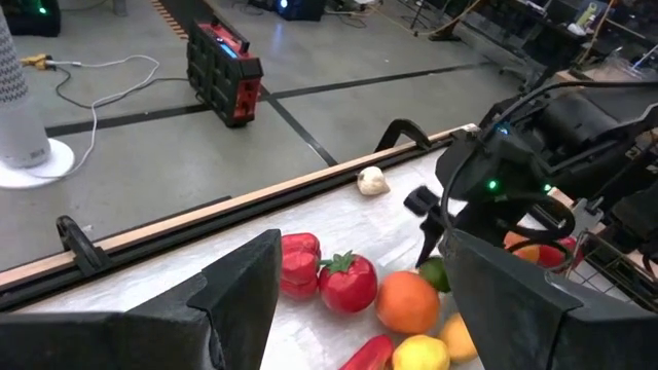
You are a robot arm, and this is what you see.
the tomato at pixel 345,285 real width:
6.7 cm
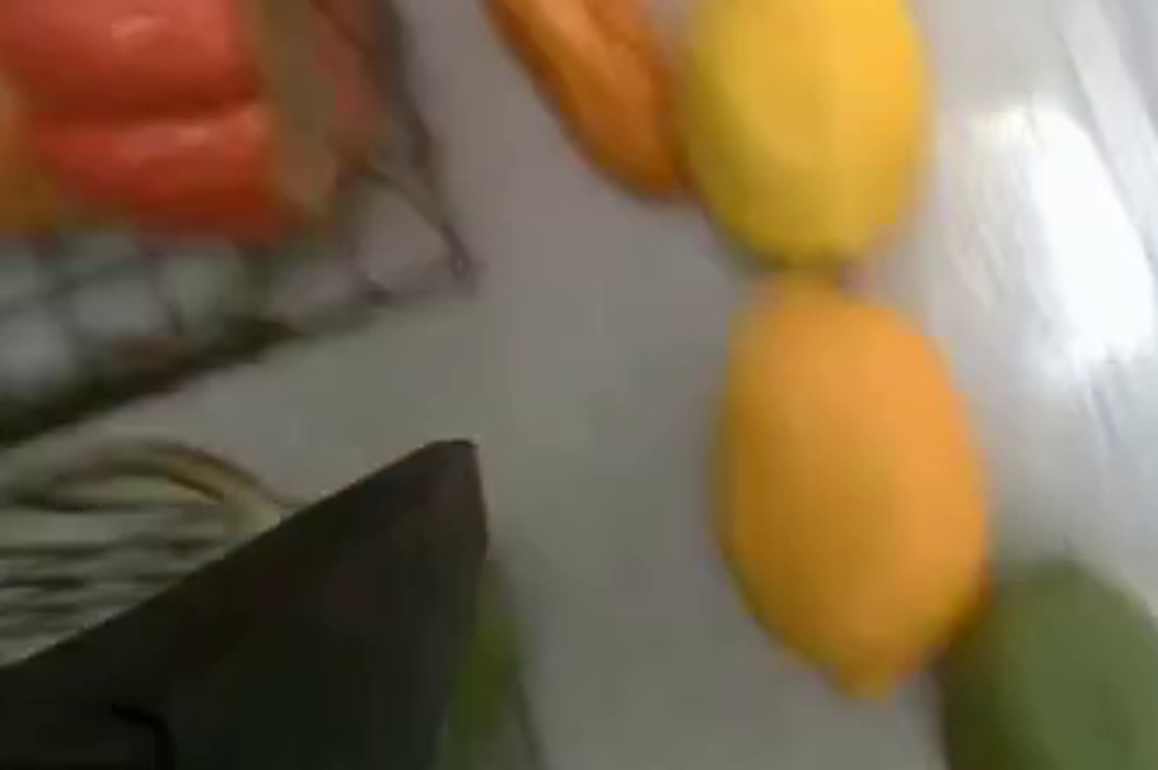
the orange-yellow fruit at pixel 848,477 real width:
5.2 cm
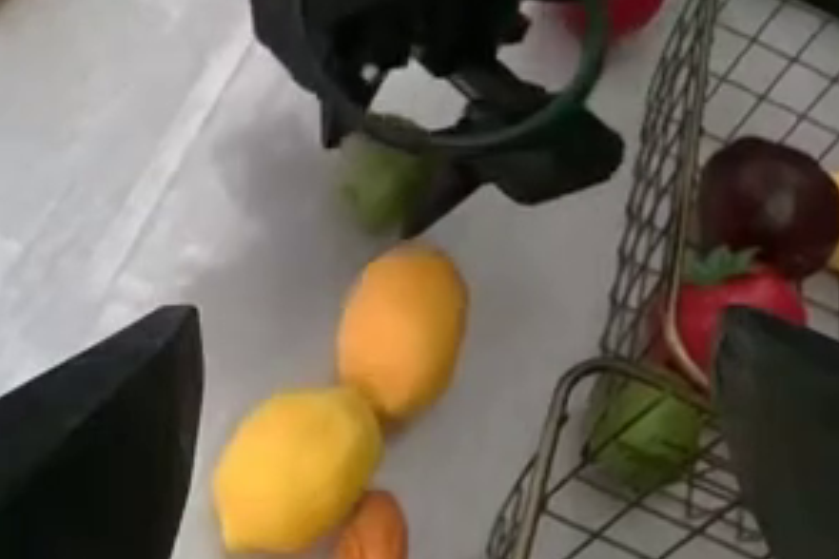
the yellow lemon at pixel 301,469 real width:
5.8 cm
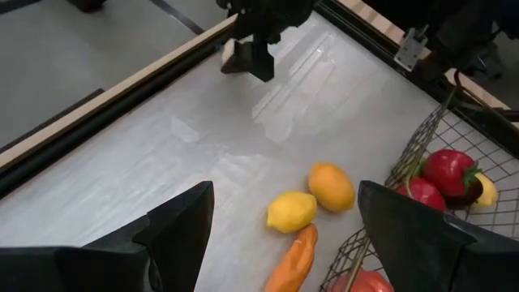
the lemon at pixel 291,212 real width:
6.5 cm
